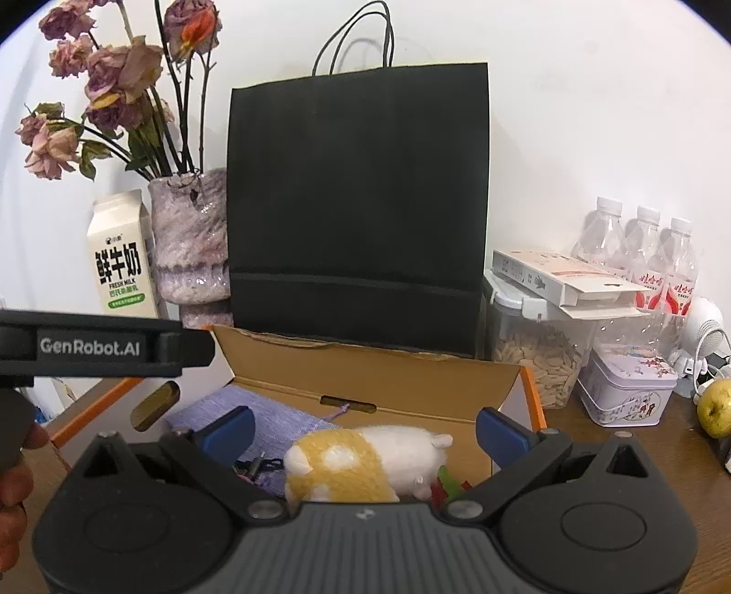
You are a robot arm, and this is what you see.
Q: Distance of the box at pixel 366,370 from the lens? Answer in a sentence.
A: It's 0.315 m away.
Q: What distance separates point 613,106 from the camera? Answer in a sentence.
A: Its depth is about 0.258 m.
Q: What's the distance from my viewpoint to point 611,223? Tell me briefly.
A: Somewhere near 0.303 m.
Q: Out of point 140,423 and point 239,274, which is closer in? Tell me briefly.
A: point 140,423
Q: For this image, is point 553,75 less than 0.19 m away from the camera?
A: No.
